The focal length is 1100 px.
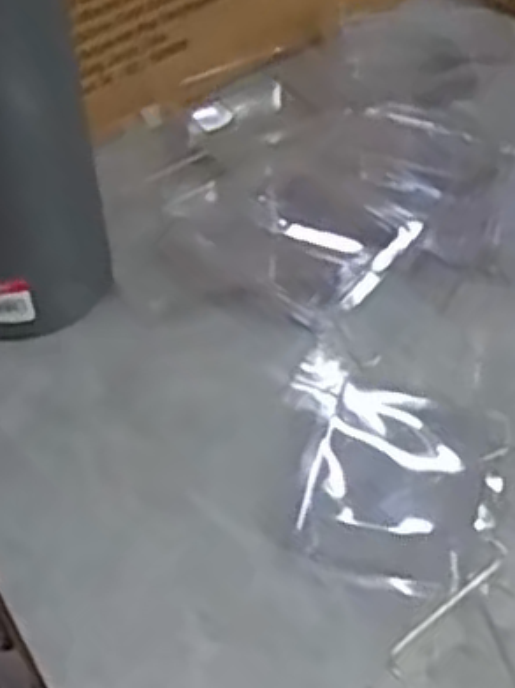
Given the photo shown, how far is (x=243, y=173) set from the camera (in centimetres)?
53.2

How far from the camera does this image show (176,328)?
48.9cm

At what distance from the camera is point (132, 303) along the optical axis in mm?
498

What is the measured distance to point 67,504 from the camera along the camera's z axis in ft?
1.434

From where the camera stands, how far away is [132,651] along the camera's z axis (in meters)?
0.393

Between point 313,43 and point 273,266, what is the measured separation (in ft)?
0.606

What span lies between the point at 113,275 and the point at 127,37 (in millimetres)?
132

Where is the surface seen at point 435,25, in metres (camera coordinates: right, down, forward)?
(0.094, -0.169, 0.586)

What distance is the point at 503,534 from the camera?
417 mm

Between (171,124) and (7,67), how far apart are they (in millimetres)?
181

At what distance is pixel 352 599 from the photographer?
40.4cm

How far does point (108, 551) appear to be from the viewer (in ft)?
1.385

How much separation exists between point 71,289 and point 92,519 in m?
0.111

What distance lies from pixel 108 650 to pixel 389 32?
0.357 metres

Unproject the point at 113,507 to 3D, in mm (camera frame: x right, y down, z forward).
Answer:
(-57, 64, 434)

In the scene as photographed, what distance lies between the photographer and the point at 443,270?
0.495 m

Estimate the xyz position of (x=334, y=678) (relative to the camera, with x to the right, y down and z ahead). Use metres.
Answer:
(0.025, 0.112, 0.386)

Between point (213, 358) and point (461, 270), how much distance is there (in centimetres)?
11.7
